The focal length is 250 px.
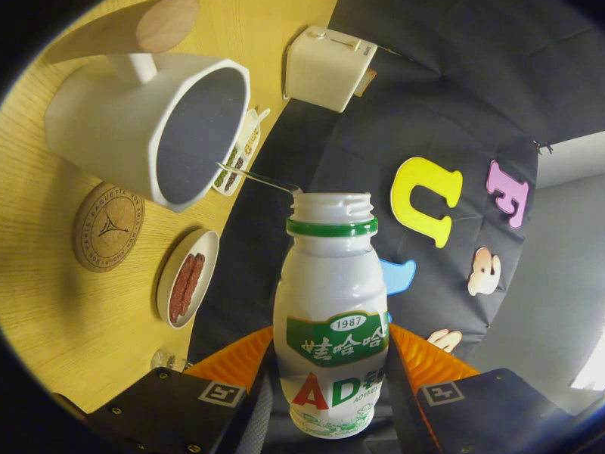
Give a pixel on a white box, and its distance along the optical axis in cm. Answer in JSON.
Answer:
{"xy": [330, 68], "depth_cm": 38.9}

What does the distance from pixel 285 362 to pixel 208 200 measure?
1.172ft

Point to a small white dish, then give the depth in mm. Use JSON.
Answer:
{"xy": [206, 247], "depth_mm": 392}

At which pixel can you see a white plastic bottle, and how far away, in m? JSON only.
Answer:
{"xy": [331, 318], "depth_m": 0.090}

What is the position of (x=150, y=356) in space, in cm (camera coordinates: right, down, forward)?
(-24.8, 22.7, 28.0)

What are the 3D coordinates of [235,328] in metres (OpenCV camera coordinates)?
(-0.227, 0.371, 0.725)

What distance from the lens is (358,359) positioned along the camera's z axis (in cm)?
9.2

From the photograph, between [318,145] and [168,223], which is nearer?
[168,223]

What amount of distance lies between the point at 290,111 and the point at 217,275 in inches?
25.66

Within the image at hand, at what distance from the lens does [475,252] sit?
0.812 m

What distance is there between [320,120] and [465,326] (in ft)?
3.558

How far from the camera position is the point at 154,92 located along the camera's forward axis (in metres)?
0.056

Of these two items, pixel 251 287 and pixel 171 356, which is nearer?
pixel 171 356

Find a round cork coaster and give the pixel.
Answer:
(108, 227)

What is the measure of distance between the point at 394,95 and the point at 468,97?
385 mm

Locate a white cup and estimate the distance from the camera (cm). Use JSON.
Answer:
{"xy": [148, 132], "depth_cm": 5.8}

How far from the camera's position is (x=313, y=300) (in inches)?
3.64

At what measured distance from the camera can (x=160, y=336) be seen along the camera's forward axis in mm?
316

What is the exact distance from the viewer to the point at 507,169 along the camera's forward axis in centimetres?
83.4

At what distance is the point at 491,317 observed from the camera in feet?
2.658

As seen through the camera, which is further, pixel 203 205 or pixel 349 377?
pixel 203 205

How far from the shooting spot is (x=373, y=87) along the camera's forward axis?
2.522ft

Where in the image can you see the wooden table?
[42,310]
